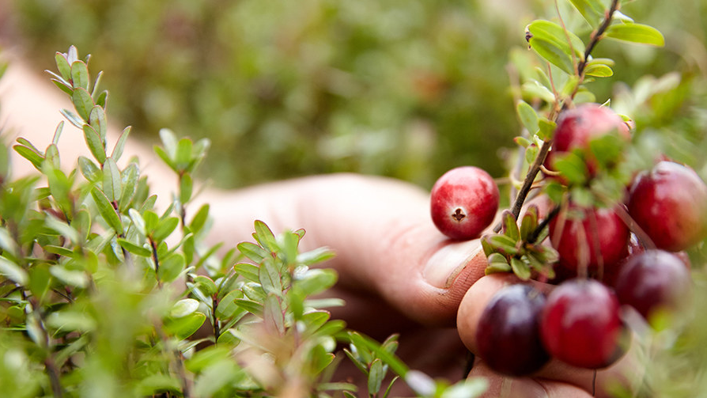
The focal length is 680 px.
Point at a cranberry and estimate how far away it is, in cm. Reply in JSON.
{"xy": [512, 331], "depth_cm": 12.2}
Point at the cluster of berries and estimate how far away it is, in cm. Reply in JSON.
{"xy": [584, 250], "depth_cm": 11.5}
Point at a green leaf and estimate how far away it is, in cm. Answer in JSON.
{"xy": [379, 353], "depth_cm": 12.2}
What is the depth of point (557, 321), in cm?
11.3
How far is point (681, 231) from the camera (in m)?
0.127
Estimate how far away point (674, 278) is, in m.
0.113
